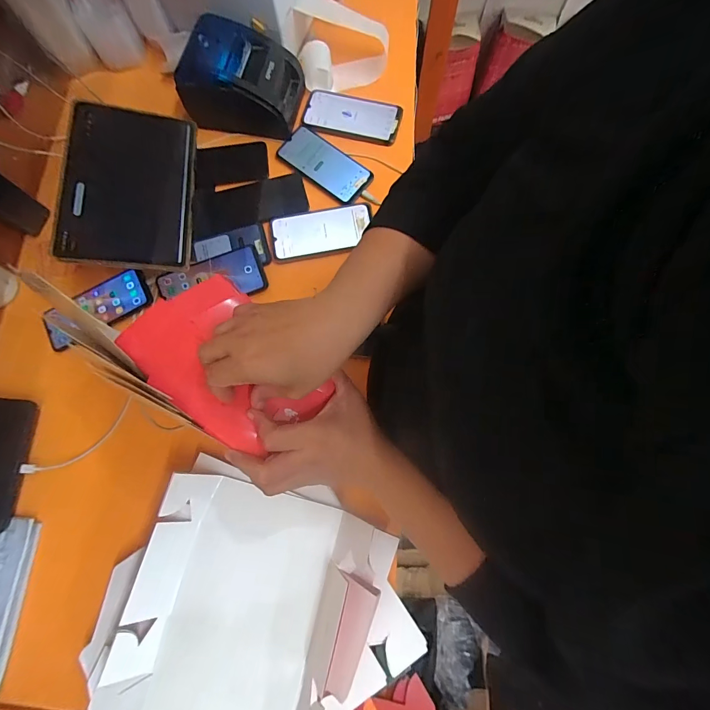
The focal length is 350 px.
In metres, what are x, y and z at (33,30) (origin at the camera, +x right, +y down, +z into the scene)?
(-0.526, -0.530, 0.565)

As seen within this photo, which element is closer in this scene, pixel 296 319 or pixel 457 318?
pixel 296 319

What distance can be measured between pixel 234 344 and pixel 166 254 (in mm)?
317

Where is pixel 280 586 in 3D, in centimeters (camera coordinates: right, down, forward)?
(-9.6, 29.5, 44.1)

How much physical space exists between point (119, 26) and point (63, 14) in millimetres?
79

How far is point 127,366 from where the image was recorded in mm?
312

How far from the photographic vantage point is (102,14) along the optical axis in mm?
600

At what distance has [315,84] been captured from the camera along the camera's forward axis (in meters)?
0.611

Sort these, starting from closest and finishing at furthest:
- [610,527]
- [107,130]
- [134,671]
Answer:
[610,527]
[134,671]
[107,130]

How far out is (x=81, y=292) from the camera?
0.558 meters

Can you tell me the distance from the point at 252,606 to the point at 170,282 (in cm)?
47.3

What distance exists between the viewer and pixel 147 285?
550 millimetres

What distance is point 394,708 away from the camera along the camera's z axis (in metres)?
0.409

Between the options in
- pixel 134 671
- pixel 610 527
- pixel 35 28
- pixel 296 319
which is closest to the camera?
pixel 296 319

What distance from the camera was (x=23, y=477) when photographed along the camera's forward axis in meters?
0.475

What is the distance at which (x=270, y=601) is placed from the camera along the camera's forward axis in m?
0.438

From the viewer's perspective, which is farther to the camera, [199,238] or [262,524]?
[199,238]

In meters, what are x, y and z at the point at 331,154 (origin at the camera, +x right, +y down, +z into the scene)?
(-0.041, -0.344, 0.595)

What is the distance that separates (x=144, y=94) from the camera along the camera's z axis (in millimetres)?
649

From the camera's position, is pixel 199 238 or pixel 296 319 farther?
pixel 199 238

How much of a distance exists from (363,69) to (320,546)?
801mm

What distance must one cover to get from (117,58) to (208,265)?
49.0cm

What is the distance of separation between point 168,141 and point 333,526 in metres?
0.599
